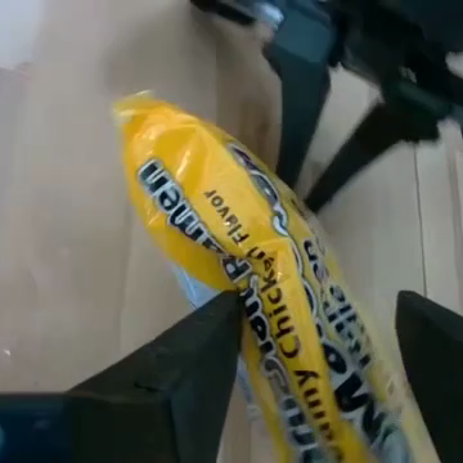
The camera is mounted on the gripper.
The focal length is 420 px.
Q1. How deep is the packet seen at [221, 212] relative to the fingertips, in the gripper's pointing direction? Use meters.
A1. 0.005 m

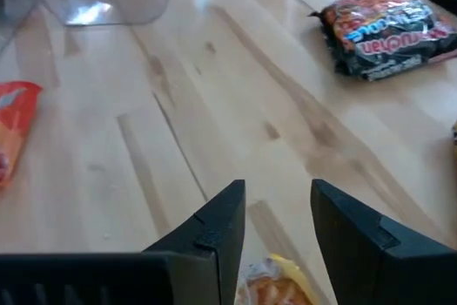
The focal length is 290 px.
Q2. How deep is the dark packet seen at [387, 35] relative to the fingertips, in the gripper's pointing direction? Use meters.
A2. 0.204 m

